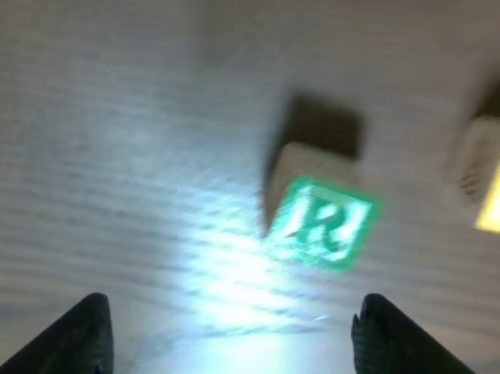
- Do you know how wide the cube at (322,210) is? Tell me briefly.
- Roughly 1.6 inches.
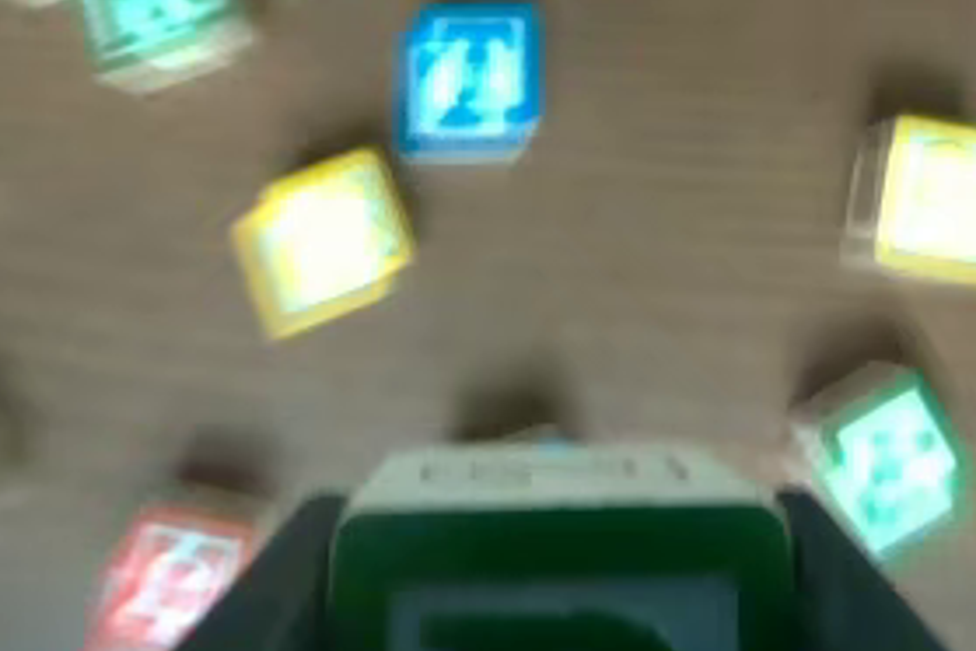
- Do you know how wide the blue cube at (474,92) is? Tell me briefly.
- Roughly 1.4 inches.
